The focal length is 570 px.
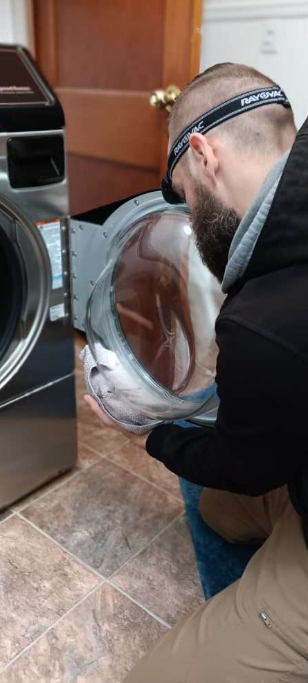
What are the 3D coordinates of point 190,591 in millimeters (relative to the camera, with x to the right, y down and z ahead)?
(75, 509, 1167)

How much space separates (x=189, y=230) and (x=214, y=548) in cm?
69

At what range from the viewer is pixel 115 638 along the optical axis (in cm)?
107

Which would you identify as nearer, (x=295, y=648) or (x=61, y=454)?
(x=295, y=648)

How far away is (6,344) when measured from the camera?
3.89 feet

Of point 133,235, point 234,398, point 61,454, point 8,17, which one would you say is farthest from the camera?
point 8,17

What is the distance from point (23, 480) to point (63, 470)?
128 mm

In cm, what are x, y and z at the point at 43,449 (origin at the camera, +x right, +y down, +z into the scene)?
(-26, 26, 136)

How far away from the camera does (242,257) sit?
0.74 metres

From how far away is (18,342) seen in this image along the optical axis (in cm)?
120

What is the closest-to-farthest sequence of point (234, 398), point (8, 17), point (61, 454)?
point (234, 398) → point (61, 454) → point (8, 17)

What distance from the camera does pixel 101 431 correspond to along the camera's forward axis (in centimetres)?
165

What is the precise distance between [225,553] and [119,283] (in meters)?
0.63

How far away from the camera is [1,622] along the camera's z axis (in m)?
1.09

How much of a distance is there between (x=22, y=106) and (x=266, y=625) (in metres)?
0.97

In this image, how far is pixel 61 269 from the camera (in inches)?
47.3

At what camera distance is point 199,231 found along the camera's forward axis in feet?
2.85

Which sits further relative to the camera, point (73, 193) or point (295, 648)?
point (73, 193)

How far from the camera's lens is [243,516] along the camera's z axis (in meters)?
1.22

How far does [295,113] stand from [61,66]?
810mm

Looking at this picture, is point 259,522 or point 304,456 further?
point 259,522

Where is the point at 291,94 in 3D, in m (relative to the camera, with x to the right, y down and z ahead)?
(0.38, -0.69, 1.59)

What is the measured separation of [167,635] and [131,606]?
180 mm
